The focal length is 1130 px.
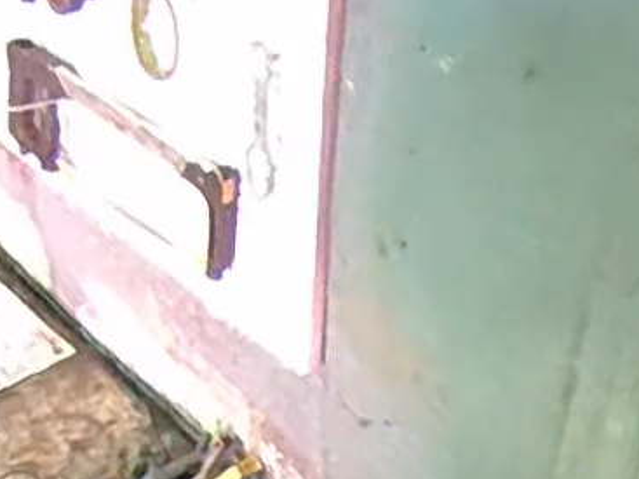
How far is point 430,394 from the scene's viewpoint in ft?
3.346

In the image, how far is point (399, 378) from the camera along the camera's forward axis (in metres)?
1.049

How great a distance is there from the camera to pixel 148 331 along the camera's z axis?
4.726ft

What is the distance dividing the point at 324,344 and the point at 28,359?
1.850 ft

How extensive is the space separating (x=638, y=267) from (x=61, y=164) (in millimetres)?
783

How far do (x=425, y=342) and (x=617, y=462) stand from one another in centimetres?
21.4

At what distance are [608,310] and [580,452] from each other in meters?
0.155

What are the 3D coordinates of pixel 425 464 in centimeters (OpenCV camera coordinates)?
(10.1, 21.3, 106.8)

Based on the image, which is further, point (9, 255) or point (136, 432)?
point (9, 255)

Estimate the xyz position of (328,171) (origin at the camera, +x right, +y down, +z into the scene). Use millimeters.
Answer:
(8, -60, 992)

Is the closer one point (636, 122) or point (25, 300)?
point (636, 122)

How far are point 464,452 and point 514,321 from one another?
18.1 cm

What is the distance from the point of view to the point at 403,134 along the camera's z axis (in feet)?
2.931

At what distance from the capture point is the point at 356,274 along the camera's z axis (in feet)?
3.387

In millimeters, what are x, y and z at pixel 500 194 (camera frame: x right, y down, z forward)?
(134, -33, 832)

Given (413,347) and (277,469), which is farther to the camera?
(277,469)

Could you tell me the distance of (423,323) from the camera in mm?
984

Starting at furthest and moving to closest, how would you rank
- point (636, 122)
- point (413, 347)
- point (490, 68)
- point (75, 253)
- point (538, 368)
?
point (75, 253) > point (413, 347) > point (538, 368) > point (490, 68) > point (636, 122)

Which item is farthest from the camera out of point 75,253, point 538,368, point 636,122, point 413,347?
point 75,253

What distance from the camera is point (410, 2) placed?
2.753 ft

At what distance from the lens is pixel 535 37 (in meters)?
0.757

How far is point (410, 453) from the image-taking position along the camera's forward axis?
1.081 metres

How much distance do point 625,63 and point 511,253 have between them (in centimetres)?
19.1
